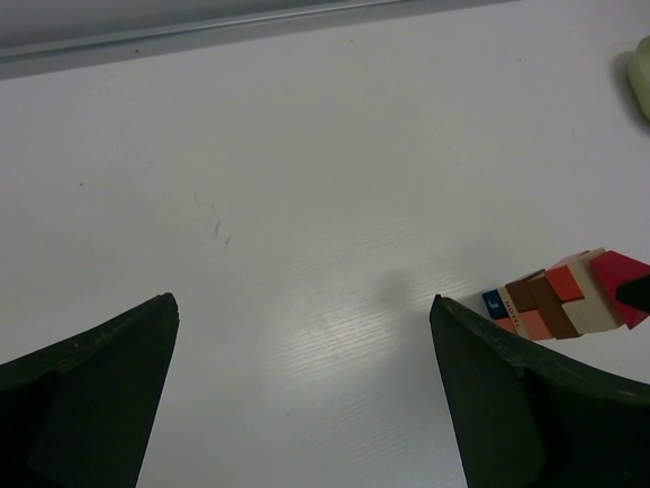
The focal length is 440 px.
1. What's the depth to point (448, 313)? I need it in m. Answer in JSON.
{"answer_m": 0.13}
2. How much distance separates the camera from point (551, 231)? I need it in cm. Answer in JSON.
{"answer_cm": 53}
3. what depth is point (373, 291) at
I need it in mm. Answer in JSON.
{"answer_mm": 464}
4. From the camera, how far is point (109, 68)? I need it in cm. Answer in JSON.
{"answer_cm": 48}
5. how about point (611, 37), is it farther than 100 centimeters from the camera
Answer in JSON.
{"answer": false}
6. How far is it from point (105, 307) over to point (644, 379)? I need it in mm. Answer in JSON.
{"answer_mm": 585}
